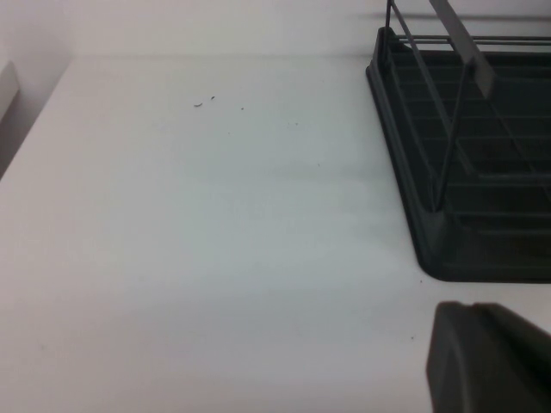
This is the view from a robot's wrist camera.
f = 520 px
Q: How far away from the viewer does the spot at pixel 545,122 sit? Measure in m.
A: It's about 0.453 m away.
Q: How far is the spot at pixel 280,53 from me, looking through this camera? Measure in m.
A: Depth: 0.564 m.
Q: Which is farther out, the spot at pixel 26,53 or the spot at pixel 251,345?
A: The spot at pixel 26,53, by depth.
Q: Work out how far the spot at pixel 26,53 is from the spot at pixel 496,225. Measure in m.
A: My estimate is 0.490 m.
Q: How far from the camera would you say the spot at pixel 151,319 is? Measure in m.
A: It's 0.297 m away.
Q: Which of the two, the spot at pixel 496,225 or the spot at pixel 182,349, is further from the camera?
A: Probably the spot at pixel 496,225.
